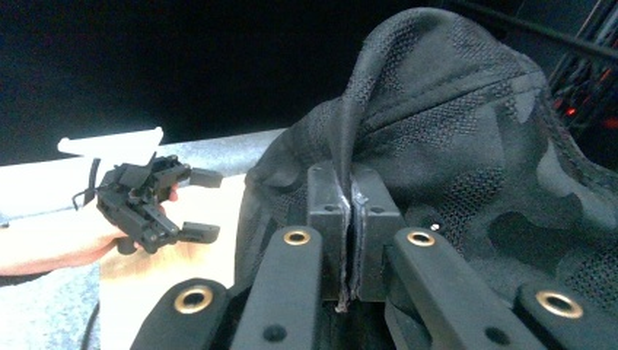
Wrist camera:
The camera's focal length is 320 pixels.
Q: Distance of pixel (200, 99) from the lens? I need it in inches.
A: 50.0 in
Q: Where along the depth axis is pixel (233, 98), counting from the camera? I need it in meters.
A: 1.330 m
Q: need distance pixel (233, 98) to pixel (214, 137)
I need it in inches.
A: 8.3 in
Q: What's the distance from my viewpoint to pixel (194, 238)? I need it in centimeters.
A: 33.2 cm
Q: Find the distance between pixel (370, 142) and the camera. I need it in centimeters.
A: 13.9 cm
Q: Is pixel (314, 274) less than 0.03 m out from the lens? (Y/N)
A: N
